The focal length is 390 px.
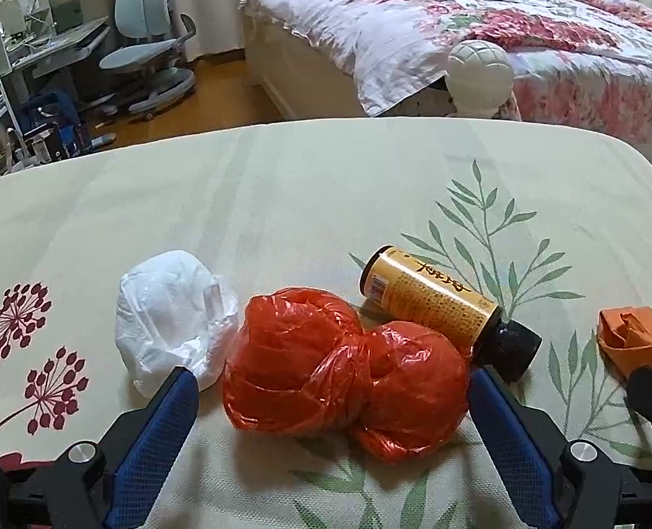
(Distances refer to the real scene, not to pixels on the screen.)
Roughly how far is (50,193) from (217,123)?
64.09 inches

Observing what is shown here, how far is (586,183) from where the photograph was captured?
8.40 inches

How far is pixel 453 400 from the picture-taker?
0.350ft

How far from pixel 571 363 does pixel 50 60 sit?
2118 millimetres

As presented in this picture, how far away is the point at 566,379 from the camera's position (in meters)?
0.126

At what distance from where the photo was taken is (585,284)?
15.7cm

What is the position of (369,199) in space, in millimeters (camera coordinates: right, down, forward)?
(23, -35, 207)

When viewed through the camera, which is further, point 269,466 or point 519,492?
point 269,466

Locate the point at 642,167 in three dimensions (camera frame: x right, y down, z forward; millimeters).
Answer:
(253, -79, 233)

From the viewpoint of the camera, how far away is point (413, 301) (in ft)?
0.445

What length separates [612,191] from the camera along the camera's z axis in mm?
208

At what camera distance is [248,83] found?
2080 mm

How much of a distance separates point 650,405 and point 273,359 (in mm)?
134

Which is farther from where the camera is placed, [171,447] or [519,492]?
[171,447]

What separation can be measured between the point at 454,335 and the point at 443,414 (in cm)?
3.0

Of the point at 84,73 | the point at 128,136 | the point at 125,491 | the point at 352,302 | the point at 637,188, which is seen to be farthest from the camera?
the point at 84,73

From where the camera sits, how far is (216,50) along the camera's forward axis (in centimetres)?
234.1

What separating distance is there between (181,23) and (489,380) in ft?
8.197

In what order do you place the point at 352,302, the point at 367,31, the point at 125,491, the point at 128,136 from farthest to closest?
the point at 128,136 → the point at 367,31 → the point at 352,302 → the point at 125,491

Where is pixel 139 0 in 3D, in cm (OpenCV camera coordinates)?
(-105.9, -149.0, 166.9)

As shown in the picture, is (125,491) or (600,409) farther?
(600,409)

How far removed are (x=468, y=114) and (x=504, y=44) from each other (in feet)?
0.524

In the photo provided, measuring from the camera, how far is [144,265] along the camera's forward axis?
0.419ft
